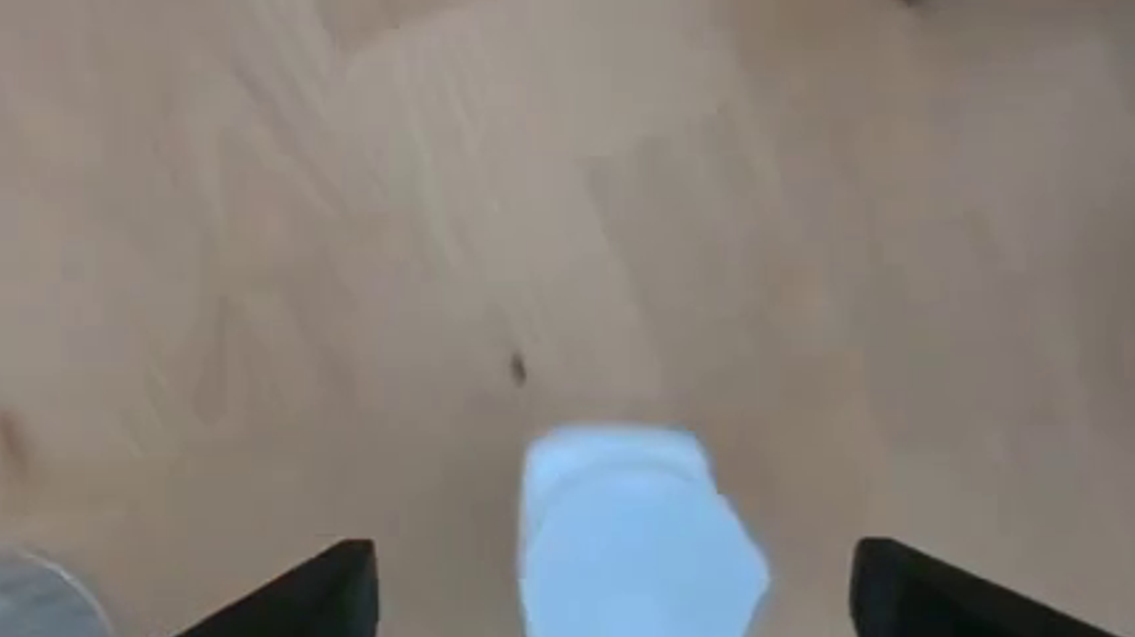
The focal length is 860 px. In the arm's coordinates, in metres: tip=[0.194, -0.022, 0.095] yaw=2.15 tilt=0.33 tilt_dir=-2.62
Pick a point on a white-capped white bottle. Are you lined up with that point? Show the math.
White-capped white bottle: pixel (638, 572)
Spot straight below the gripper: (598, 541)
Gap right in the image: about 0.007 m
Gap up in the image: about -0.006 m
Image right, in the arm's axes = (cos(yaw), sin(yaw)) = (cos(2.15), sin(2.15)) = (-0.547, 0.837)
Image up, in the arm's axes = (-sin(yaw), cos(yaw)) = (-0.837, -0.547)
Move = gap right * image right + gap up * image up = 0.007 * (-0.547, 0.837) + (-0.006) * (-0.837, -0.547) = (0.001, 0.009) m
New position = tip + move = (0.194, -0.022) + (0.001, 0.009) = (0.195, -0.013) m
Distance to move = sqrt(0.001^2 + 0.009^2) = 0.009 m
Lined up (within 0.02 m)? 0.009 < 0.02, so yes
